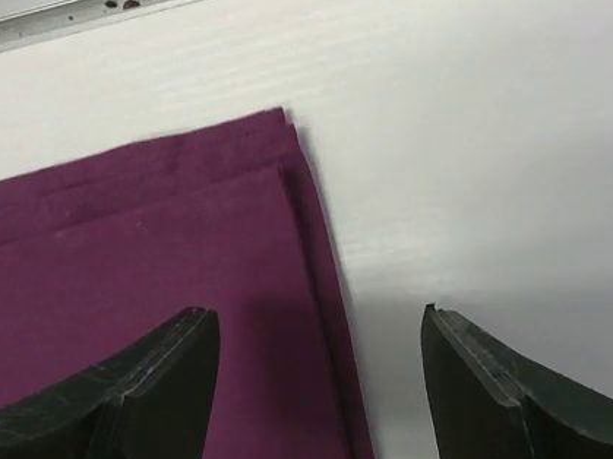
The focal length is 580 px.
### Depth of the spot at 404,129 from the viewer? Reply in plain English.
In this image, the depth of the spot at 404,129 is roughly 165 millimetres.

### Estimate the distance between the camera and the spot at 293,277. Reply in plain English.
The spot at 293,277 has a depth from the camera of 166 millimetres.

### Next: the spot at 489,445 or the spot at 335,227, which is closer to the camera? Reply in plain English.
Of the spot at 489,445 and the spot at 335,227, the lower depth value goes to the spot at 489,445.

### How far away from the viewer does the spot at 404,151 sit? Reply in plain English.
The spot at 404,151 has a depth from the camera of 165 millimetres.

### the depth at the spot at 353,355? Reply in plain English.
From the lens, the spot at 353,355 is about 162 millimetres away.

